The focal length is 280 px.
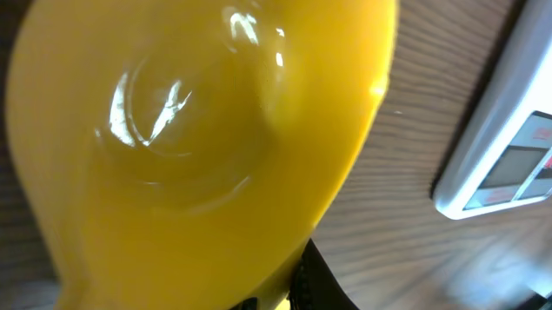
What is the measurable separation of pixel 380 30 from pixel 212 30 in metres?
0.05

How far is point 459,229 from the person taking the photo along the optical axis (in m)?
0.19

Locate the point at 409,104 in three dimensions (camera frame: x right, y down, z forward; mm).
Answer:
(52, -20, 110)

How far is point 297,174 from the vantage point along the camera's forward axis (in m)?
0.09

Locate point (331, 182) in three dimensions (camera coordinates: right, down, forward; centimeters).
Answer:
(2.0, 1.0, 10.0)

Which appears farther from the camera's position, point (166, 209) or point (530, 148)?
point (530, 148)

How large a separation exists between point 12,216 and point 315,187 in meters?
0.08

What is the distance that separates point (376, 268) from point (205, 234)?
0.11 m

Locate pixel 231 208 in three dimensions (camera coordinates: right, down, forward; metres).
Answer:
(-0.013, 0.015, 0.081)

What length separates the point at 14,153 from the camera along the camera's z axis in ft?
0.18

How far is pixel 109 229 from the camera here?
2.71 inches

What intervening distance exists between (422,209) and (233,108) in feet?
0.42

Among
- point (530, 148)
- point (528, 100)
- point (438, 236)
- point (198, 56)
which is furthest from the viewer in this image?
point (438, 236)

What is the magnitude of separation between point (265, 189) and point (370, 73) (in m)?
0.05

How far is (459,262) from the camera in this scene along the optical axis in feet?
0.72

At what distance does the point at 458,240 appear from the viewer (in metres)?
0.20

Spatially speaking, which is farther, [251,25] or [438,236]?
[438,236]

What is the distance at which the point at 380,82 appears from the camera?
9.6cm

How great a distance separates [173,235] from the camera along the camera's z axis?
0.07 m

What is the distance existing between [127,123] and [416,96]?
10.2 centimetres

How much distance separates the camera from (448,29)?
10.5 cm

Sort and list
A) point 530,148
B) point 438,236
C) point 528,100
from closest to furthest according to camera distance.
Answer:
point 528,100 < point 530,148 < point 438,236

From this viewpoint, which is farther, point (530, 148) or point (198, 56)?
point (530, 148)
